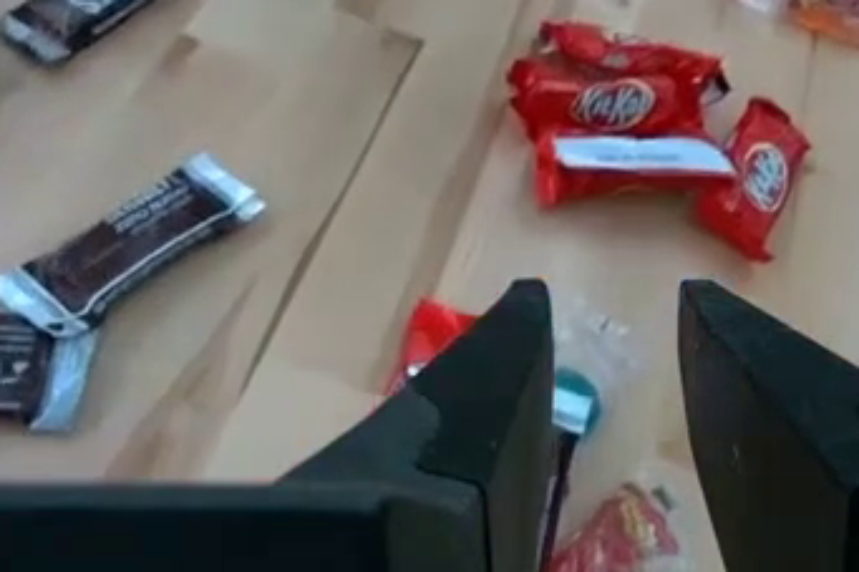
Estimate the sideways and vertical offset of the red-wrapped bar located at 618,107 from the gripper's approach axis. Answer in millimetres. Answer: right by 19 / down by 33
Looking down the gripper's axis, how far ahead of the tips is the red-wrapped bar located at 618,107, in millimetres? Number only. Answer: 222
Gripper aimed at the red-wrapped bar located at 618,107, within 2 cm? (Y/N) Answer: N
